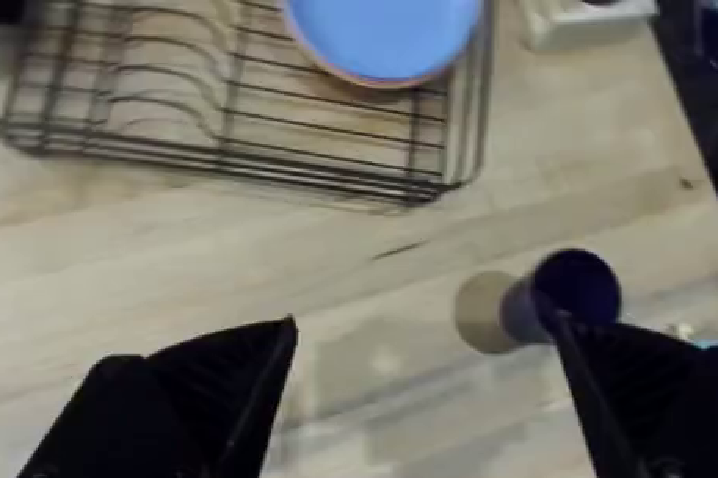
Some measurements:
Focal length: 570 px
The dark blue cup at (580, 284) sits 47.4 centimeters from the camera.
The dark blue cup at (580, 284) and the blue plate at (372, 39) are 28.6 centimeters apart.
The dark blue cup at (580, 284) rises 10.7 centimeters from the table.
